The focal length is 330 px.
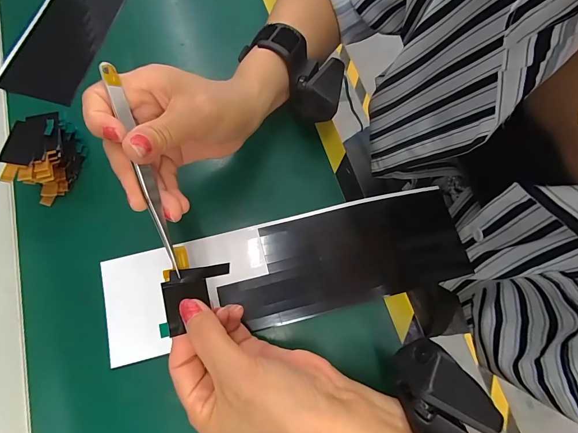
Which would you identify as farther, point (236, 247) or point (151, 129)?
point (236, 247)

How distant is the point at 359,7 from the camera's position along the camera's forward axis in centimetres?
28.8

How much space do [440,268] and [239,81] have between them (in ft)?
0.83

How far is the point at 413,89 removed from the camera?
0.28 m

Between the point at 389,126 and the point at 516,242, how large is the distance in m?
0.15

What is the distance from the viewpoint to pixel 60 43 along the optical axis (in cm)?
62.2

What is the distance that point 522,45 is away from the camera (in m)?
0.16

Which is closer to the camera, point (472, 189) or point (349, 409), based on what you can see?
point (349, 409)

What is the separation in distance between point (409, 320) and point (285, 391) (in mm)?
139

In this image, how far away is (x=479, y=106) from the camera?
0.807ft

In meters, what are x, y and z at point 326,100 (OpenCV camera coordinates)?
(0.029, -0.093, 0.261)

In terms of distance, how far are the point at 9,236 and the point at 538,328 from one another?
1.460ft

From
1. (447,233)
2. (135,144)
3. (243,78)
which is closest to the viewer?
(135,144)

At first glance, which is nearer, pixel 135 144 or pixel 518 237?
pixel 135 144

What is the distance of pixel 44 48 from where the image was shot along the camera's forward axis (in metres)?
0.61

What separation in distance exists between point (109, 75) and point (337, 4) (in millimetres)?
214

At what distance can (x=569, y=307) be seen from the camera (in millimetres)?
250

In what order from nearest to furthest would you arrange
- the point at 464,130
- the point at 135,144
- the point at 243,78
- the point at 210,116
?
1. the point at 135,144
2. the point at 210,116
3. the point at 243,78
4. the point at 464,130

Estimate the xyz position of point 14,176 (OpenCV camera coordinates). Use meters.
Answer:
(-0.209, -0.031, 0.230)

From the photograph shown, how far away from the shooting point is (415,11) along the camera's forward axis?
0.26 m

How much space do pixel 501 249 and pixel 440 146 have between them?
3.87 inches

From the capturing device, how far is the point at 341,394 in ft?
0.61

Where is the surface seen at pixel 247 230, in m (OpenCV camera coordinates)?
(-0.038, 0.012, 0.281)
